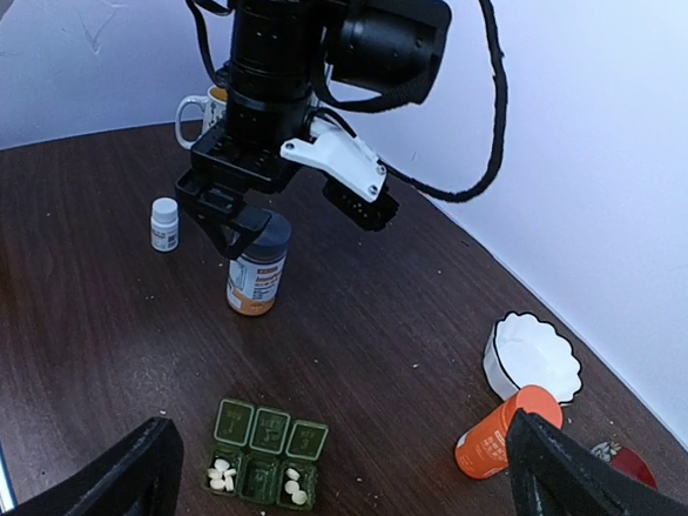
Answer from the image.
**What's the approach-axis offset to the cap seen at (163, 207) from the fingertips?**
about 33.1 cm

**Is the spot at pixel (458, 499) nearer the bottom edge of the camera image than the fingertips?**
yes

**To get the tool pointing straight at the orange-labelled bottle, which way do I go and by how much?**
right: 12.7 cm, down: 21.7 cm

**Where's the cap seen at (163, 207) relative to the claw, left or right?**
left

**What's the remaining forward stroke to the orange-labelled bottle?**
about 13.9 cm

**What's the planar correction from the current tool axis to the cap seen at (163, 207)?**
left: 19.9 cm, down: 5.7 cm

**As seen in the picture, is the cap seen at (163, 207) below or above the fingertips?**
above

